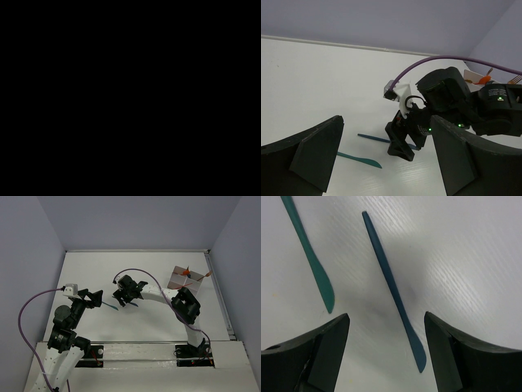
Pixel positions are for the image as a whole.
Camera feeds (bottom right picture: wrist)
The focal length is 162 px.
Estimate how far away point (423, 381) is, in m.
0.20
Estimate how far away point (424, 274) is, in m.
0.16
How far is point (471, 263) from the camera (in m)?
0.15
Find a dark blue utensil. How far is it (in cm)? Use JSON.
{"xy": [391, 283], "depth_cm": 16.2}
